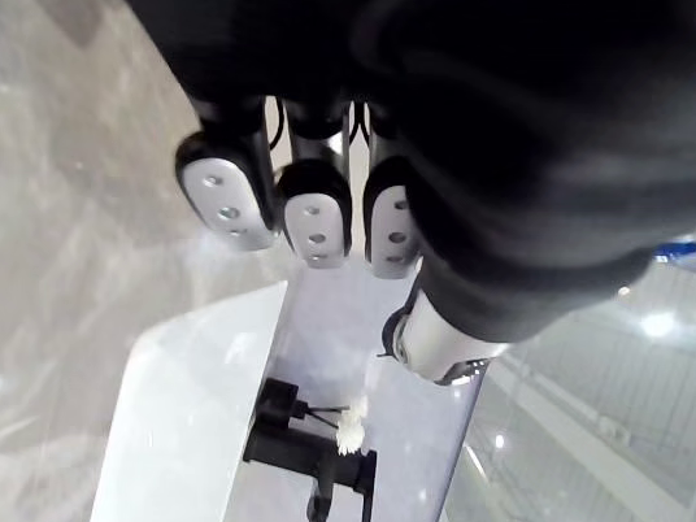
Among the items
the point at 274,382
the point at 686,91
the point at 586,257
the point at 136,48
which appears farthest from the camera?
the point at 274,382

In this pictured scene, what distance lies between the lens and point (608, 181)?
0.218ft

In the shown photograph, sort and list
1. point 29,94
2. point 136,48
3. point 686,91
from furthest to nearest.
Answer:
point 136,48
point 29,94
point 686,91

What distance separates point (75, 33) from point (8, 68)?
0.095ft

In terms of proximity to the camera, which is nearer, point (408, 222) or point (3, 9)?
point (408, 222)

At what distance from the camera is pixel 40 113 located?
0.499ft

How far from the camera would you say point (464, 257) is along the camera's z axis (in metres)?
0.095

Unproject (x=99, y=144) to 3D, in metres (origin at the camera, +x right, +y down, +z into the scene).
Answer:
(-0.107, -0.050, 0.180)

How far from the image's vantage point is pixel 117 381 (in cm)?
24.5

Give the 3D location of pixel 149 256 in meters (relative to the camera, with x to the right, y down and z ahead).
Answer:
(-0.114, -0.002, 0.236)

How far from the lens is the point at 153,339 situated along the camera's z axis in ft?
0.877

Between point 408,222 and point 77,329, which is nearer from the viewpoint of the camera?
point 408,222

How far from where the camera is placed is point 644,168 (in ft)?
0.210

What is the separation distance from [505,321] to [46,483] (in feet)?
0.813

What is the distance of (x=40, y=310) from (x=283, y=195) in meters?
0.146

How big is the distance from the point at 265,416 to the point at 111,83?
0.580m

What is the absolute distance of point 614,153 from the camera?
0.062m

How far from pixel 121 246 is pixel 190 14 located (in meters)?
0.177

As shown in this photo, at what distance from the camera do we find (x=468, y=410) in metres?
0.688

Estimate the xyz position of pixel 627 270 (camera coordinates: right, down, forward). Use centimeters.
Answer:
(6.7, 0.2, 9.1)

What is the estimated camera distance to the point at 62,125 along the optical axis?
0.162 metres

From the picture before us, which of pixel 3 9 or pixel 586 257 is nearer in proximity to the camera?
pixel 586 257

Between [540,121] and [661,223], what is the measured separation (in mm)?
37
